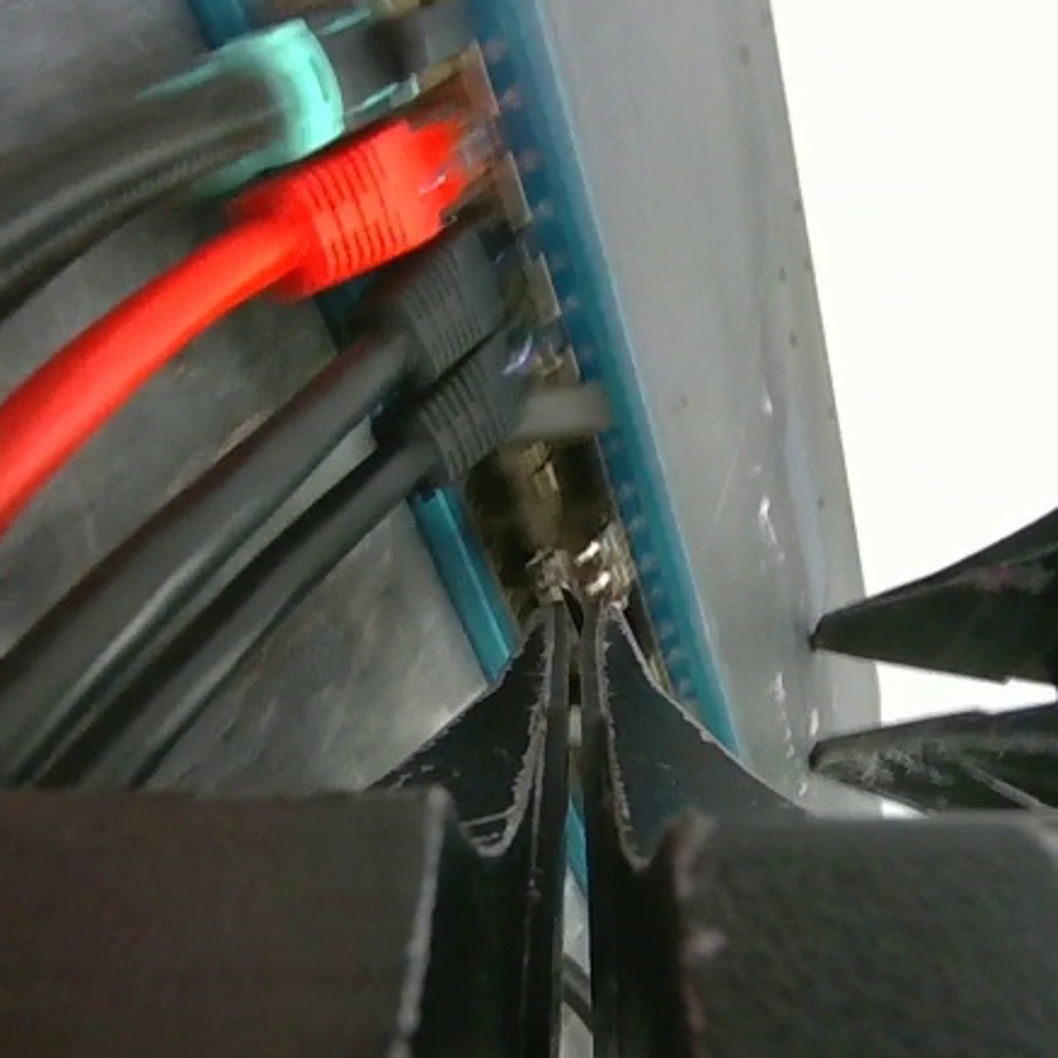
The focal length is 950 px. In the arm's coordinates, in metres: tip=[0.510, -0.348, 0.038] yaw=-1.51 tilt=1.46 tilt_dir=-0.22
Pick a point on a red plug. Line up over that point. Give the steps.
Red plug: pixel (366, 204)
Spot straight below the gripper: (429, 646)
Offset right in the picture ≈ -0.068 m
Offset up in the picture ≈ 0.029 m
Picture right, in the arm's axes = (cos(yaw), sin(yaw)) = (cos(-1.51), sin(-1.51)) = (0.061, -0.998)
Picture up, in the arm's axes = (-sin(yaw), cos(yaw)) = (0.998, 0.061)
Move = offset right · picture right + offset up · picture up = -0.068 · (0.061, -0.998) + 0.029 · (0.998, 0.061) = (0.025, 0.070) m
Target = tip + move = (0.510, -0.348) + (0.025, 0.070) = (0.535, -0.278) m
Distance to move = √(0.025² + 0.070²) = 0.074 m
Lined up to begin with (within 0.02 m)? 0.074 ≥ 0.02, so no
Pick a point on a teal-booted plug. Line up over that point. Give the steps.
Teal-booted plug: pixel (286, 54)
Spot straight below the gripper: (429, 646)
Offset right in the picture ≈ -0.084 m
Offset up in the picture ≈ 0.035 m
Picture right, in the arm's axes = (cos(yaw), sin(yaw)) = (cos(-1.51), sin(-1.51)) = (0.061, -0.998)
Picture up, in the arm's axes = (-sin(yaw), cos(yaw)) = (0.998, 0.061)
Move = offset right · picture right + offset up · picture up = -0.084 · (0.061, -0.998) + 0.035 · (0.998, 0.061) = (0.030, 0.086) m
Target = tip + move = (0.510, -0.348) + (0.030, 0.086) = (0.540, -0.262) m
Distance to move = √(0.030² + 0.086²) = 0.091 m
Lined up to begin with (within 0.02 m)? 0.091 ≥ 0.02, so no
